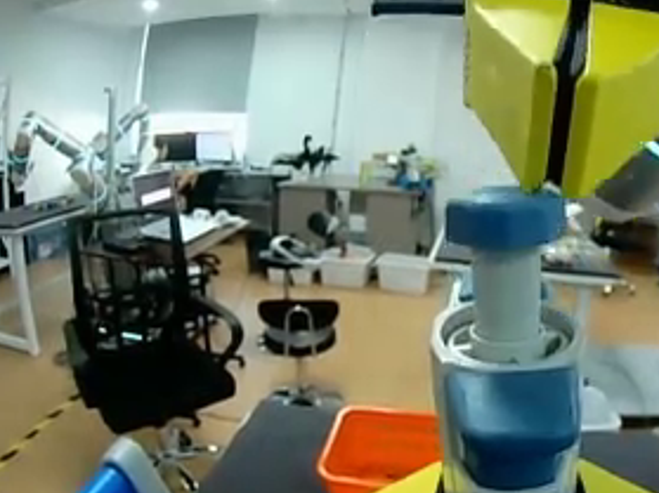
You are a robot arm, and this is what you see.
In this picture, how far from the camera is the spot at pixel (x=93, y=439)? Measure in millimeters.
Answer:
1898 mm.
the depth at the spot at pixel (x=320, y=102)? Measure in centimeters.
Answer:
The camera is 542.4 cm from the spot at pixel (x=320, y=102).
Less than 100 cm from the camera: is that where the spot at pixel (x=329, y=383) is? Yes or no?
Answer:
no
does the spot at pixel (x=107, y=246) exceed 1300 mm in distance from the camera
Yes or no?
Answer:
yes
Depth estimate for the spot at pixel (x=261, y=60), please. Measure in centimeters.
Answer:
Somewhere near 550.0 cm.
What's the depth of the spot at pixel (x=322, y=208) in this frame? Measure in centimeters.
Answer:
Depth: 405.0 cm.
